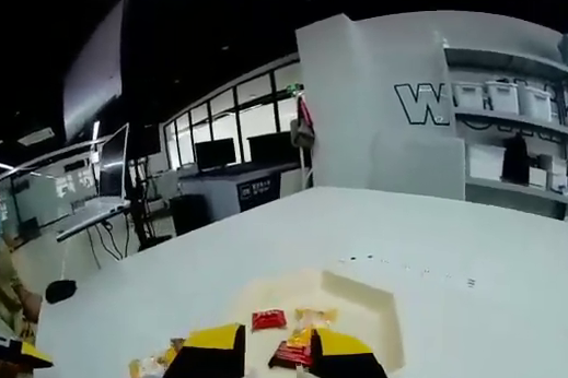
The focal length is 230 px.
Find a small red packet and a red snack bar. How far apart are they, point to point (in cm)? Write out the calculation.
Small red packet: at (269, 319), depth ≈ 26.9 cm
Red snack bar: at (289, 355), depth ≈ 20.7 cm
Gap in the image plane ≈ 2.6 cm
Depth gap = 26.9 − 20.7 = 6.2 cm
Total distance = √(gap in the image plane² + depth gap²) = √(2.6² + 6.2²) = 6.7 cm
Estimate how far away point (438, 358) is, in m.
0.17
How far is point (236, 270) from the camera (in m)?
0.43
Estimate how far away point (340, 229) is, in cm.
56.5
